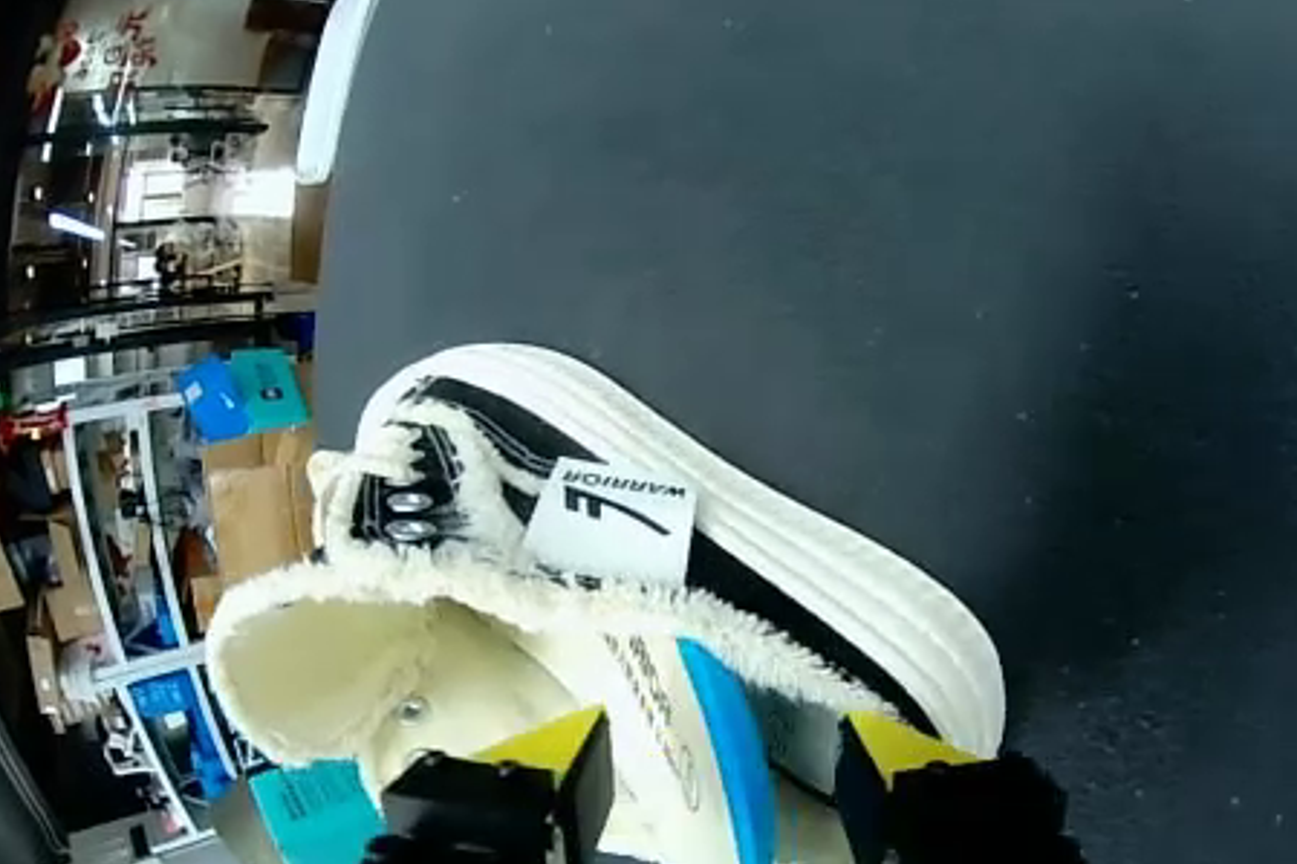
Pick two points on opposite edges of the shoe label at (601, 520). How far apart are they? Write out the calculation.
Actual size ≈ 3.5 cm
Edges: (534, 510), (691, 534)
Size in pixels = √((691 − 534)² + (534 − 510)²) = 159 px
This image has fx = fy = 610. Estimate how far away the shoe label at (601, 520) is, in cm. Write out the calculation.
Depth = focal length × actual size / size in pixels = 610 × 3.5 / 159 = 13.4 cm
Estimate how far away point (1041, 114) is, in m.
0.102
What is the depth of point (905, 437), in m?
0.137
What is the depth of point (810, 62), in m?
0.133
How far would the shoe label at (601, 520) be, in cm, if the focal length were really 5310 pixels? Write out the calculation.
Depth = focal length × actual size / size in pixels = 5310 × 3.5 / 159 = 116.9 cm
